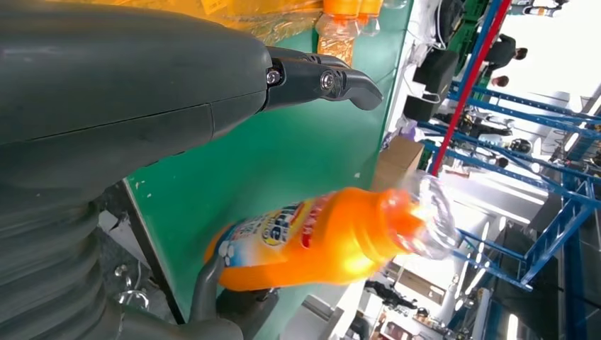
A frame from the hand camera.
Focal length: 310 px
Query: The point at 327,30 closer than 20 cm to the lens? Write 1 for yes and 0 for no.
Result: 0
